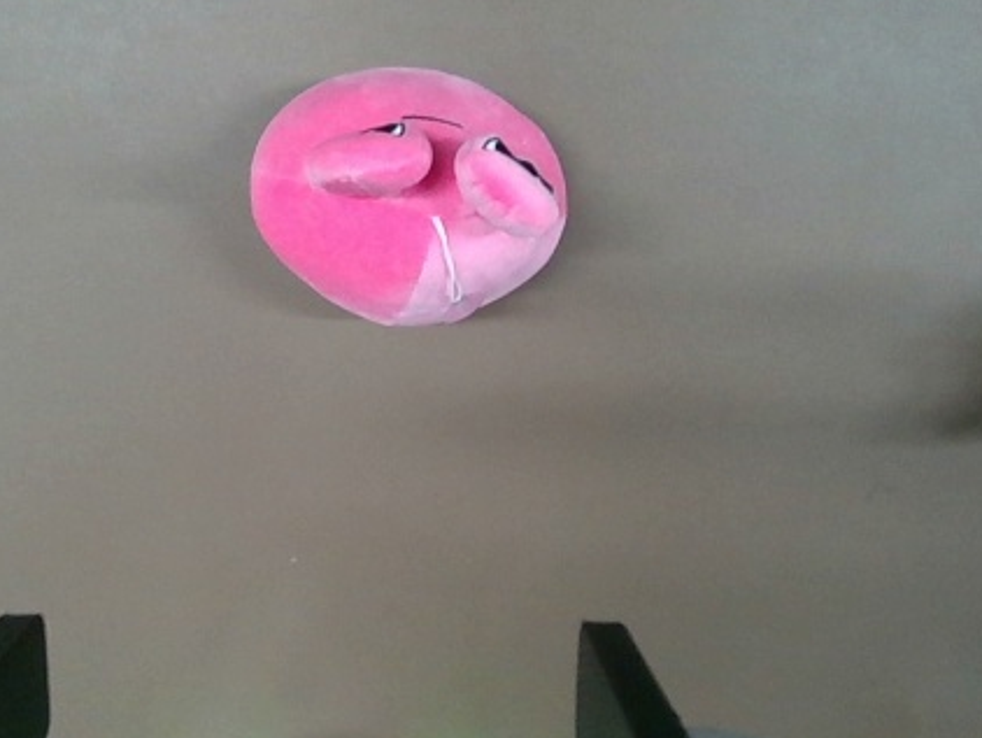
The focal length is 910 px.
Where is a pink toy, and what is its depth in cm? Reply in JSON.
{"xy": [406, 189], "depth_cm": 46.2}
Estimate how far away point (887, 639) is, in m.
0.670
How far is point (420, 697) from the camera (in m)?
0.695
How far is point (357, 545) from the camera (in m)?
0.667
